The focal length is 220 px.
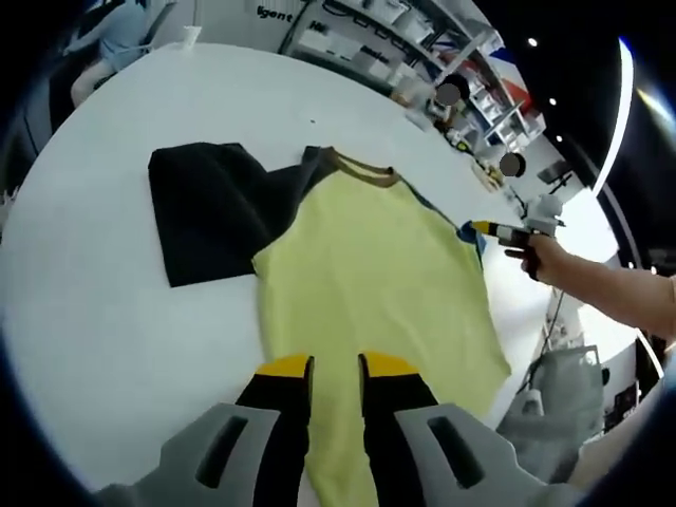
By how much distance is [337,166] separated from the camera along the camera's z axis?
0.293m

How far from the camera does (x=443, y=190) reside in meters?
0.499

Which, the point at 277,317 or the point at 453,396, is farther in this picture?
the point at 453,396

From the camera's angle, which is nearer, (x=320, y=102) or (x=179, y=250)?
(x=179, y=250)

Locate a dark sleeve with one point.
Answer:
(206, 211)

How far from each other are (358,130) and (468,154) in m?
1.313

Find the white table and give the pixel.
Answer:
(95,317)

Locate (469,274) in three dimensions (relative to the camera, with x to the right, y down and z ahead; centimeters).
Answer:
(21.8, 3.5, 33.9)

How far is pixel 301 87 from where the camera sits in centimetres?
43.6

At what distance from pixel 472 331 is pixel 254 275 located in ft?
0.981

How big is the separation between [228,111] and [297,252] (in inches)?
10.14

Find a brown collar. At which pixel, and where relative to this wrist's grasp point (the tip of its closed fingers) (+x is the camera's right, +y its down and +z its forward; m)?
(364, 167), offset (0.039, -0.185, 0.209)

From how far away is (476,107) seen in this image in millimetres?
2128

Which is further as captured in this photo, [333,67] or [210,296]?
[333,67]

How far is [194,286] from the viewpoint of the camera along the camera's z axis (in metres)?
0.139

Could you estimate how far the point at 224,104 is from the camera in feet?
0.856

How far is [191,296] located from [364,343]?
0.146 metres

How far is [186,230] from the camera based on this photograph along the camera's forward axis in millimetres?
146

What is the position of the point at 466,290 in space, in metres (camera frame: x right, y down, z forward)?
(0.198, 0.060, 0.315)

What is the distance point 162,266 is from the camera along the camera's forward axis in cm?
13.0
